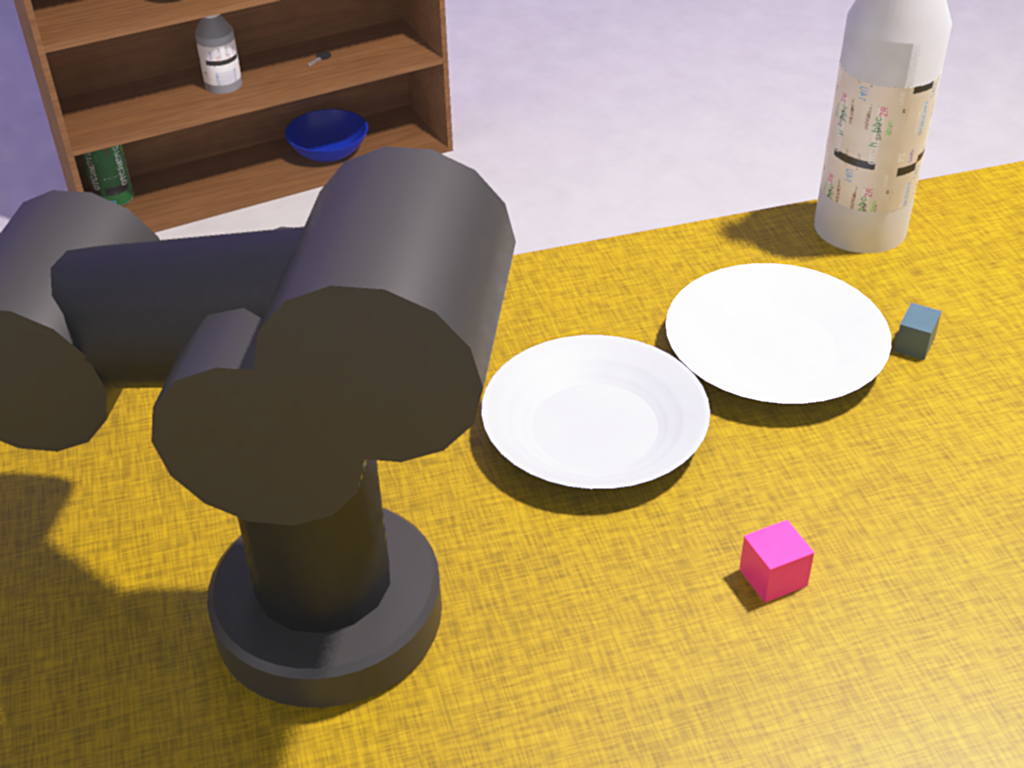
<question>Estimate the camera's range to the block located at (917, 331).
[a] 1.429 meters
[b] 2.140 meters
[c] 0.954 meters</question>
<answer>[c]</answer>
<question>How far does the plate located at (595, 411) lie from the point of view of this shot?
[a] 0.925 meters
[b] 1.649 meters
[c] 0.519 meters</question>
<answer>[a]</answer>
<question>How far back from the lens is pixel (37, 358)?
[a] 2.113 meters
[b] 1.218 meters
[c] 0.702 meters
[d] 3.664 meters</question>
<answer>[c]</answer>
<question>Range to pixel (803, 404)?
[a] 0.933 meters
[b] 1.747 meters
[c] 0.498 meters
[d] 0.266 meters</question>
<answer>[a]</answer>
<question>For this image, determine the depth of pixel (630, 294).
[a] 0.549 meters
[b] 1.034 meters</question>
<answer>[b]</answer>
<question>does the camera sit more than 2 meters from pixel (944, 274)
[a] No
[b] Yes</question>
<answer>[a]</answer>
<question>Depth-wise, how much farther is pixel (275, 134) than pixel (906, 204)?
[a] 0.228 meters
[b] 0.410 meters
[c] 1.327 meters
[d] 0.738 meters</question>
<answer>[c]</answer>
